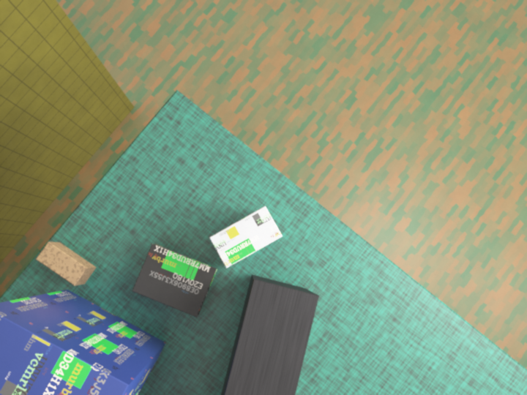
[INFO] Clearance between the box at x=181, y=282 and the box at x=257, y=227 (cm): 1.3
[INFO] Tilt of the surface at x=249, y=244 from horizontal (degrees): 0
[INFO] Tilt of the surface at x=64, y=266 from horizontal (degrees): 0
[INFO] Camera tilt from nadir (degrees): 6
